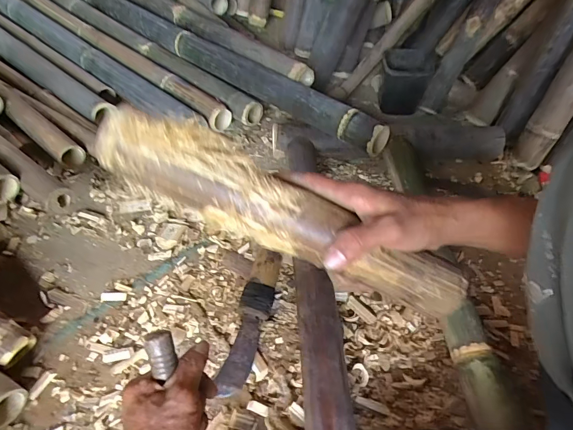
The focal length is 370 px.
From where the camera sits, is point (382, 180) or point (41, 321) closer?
point (41, 321)

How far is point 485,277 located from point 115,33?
1.13 m

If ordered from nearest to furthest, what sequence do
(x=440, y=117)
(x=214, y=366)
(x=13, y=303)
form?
(x=214, y=366)
(x=13, y=303)
(x=440, y=117)

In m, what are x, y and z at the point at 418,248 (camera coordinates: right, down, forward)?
(0.117, 0.030, 0.326)

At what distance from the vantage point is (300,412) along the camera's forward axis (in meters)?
0.49

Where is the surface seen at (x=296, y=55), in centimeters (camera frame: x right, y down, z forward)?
(3.0, -48.0, 110.6)

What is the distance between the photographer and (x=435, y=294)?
0.34 m

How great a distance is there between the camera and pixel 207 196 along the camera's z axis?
0.33 m

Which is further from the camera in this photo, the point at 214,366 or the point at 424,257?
the point at 214,366

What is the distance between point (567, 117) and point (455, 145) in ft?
0.69

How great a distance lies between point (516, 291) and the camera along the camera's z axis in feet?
2.06

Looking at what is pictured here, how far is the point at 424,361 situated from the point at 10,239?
2.395 ft

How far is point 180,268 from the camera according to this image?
62.9cm

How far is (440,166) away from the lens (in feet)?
2.64

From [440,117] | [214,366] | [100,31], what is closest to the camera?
[214,366]

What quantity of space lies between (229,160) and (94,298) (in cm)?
41.1

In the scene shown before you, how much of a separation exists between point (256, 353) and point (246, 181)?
317 mm

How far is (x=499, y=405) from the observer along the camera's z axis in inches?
17.76

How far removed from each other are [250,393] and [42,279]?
39.7cm

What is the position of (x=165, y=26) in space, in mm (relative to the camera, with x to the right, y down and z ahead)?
(-319, -496, 967)

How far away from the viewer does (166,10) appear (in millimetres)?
1027

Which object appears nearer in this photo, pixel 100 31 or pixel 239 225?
pixel 239 225

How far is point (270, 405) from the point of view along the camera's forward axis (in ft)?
1.63
